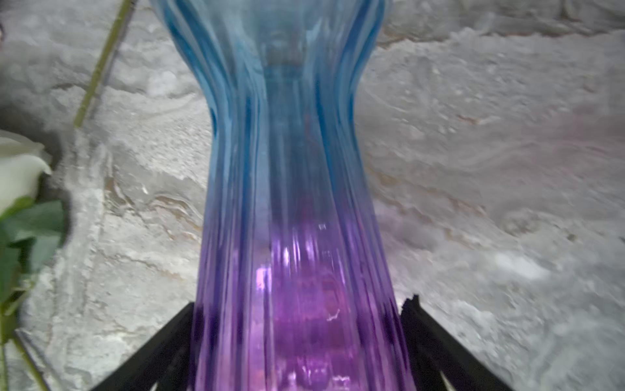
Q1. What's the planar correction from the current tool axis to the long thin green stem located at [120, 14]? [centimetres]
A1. 12.9 to the left, 12.3 up

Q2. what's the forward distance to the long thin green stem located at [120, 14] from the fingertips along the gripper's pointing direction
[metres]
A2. 0.136

